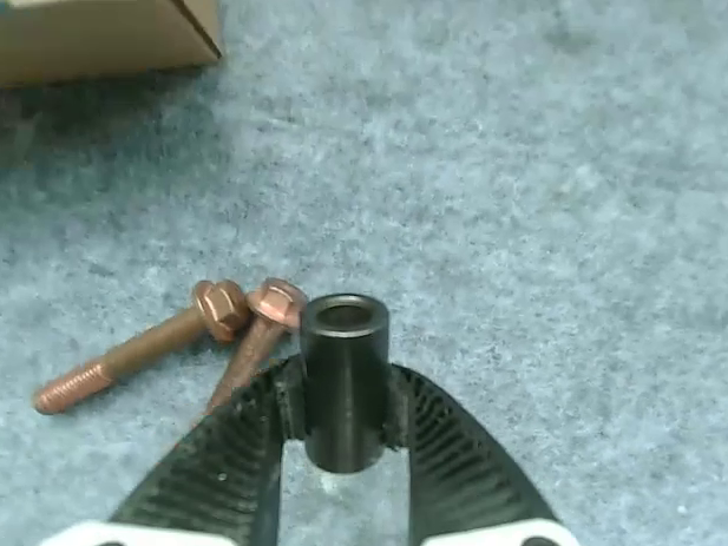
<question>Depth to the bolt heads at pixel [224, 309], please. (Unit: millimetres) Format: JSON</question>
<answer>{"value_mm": 157}</answer>
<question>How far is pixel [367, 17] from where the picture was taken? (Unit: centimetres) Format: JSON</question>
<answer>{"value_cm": 16.3}</answer>
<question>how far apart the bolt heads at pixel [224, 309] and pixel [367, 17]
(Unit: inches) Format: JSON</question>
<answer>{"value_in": 3.9}</answer>
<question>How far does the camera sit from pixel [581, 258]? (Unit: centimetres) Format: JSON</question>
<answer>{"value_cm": 16.5}</answer>
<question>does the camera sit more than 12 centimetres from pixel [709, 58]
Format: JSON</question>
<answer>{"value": true}</answer>
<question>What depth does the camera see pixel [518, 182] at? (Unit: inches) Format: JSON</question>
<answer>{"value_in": 6.5}</answer>
